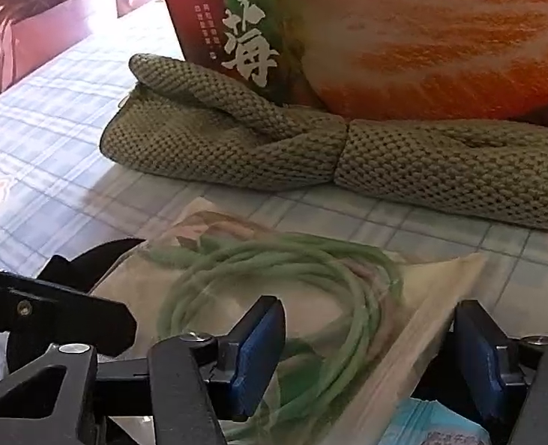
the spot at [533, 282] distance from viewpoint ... 18.1 centimetres.
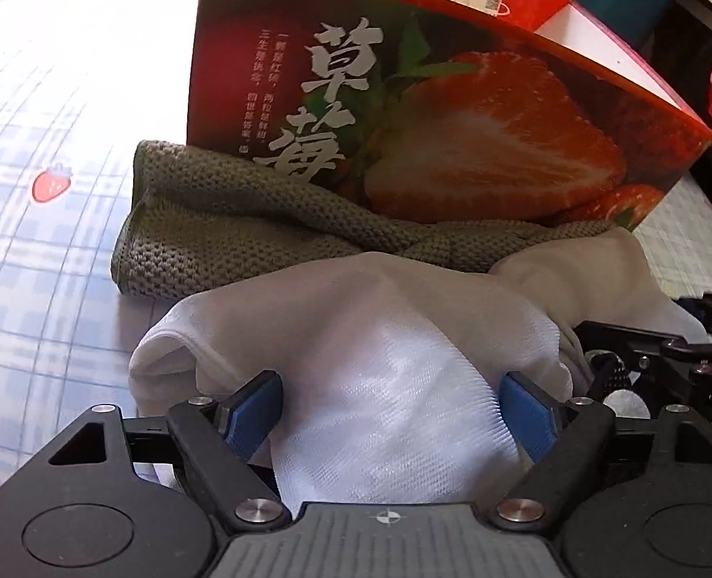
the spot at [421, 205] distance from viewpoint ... 23.8 centimetres.
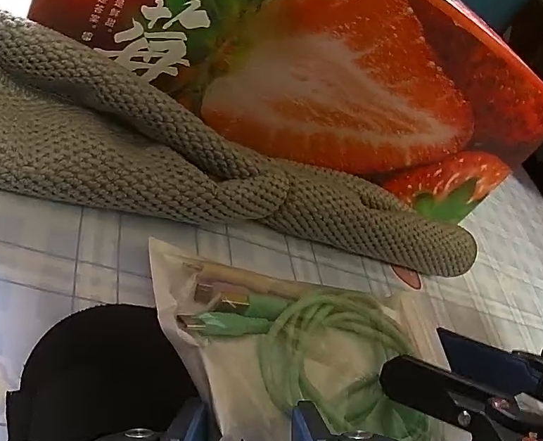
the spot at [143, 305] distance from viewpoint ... 17.6 centimetres.
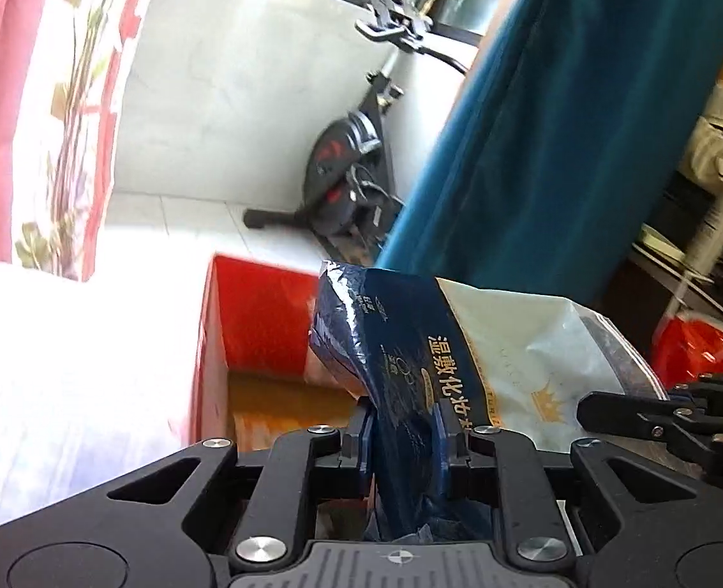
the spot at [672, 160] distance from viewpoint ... 47.1 centimetres.
